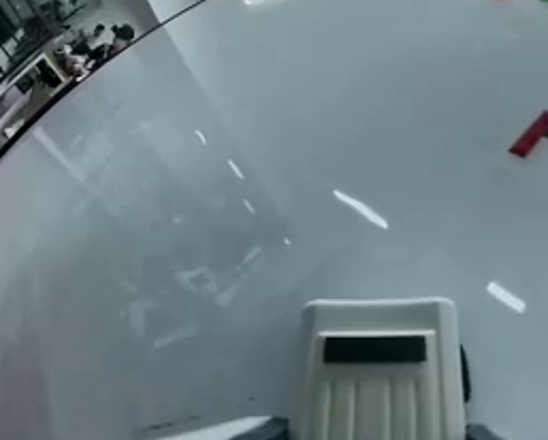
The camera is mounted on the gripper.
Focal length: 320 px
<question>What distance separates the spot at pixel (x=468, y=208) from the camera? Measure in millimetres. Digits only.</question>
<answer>142</answer>
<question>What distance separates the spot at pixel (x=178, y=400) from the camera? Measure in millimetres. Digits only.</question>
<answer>148</answer>
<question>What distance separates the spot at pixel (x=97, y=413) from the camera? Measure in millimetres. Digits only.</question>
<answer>165</answer>
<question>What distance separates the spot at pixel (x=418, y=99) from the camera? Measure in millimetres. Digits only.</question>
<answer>214</answer>
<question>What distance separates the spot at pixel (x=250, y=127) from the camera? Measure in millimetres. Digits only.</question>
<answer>274</answer>
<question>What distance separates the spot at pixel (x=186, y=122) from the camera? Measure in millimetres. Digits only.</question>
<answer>334</answer>
